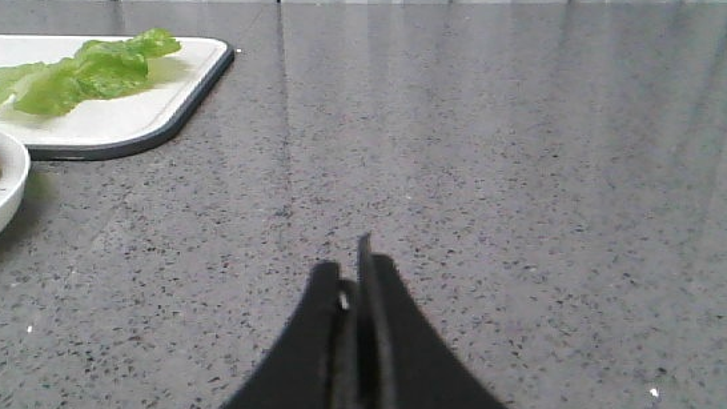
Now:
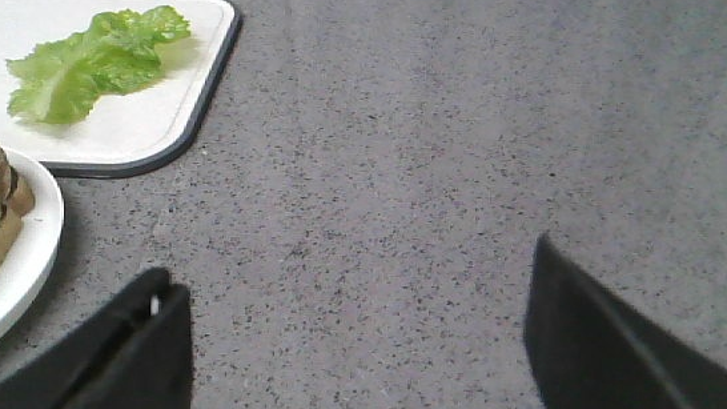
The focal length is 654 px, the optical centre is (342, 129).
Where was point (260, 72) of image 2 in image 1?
[250, 89]
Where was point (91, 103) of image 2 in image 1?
[73, 104]
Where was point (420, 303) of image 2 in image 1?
[417, 251]
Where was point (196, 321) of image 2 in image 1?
[165, 268]
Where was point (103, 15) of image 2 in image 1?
[95, 41]
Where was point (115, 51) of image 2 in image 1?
[103, 61]
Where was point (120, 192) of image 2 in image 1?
[93, 170]
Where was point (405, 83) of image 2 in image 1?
[398, 95]
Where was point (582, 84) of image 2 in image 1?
[579, 95]
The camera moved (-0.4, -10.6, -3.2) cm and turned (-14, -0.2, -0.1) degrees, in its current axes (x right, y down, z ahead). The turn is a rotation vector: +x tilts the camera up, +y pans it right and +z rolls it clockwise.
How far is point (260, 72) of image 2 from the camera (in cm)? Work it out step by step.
Match in image 1: (250, 89)
Lens distortion: small
With the camera's turn undone = (250, 89) rotated by (14, 0.2, 0.1) degrees = (248, -77)
Parallax in y = -77 - 72 = -149 px
Pixels from centre = -77 - 129 = -206 px
Depth = (focal length × move down - pixels from centre × move ahead) / parallax = (654 × (-10.6) - (-206) × (-3.2)) / (-149) = (-6932.4 - 659.2) / (-149) = -7591.6 / (-149) = 51.0 cm
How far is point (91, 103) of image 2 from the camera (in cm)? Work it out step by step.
Match in image 1: (73, 104)
Lens distortion: small
With the camera's turn undone = (73, 104) rotated by (14, 0.2, 0.1) degrees = (65, -61)
Parallax in y = -61 - 103 = -164 px
Pixels from centre = -61 - 129 = -190 px
Depth = (focal length × move down - pixels from centre × move ahead) / parallax = (654 × (-10.6) - (-190) × (-3.2)) / (-164) = (-6932.4 - 608) / (-164) = -7540.4 / (-164) = 46.0 cm
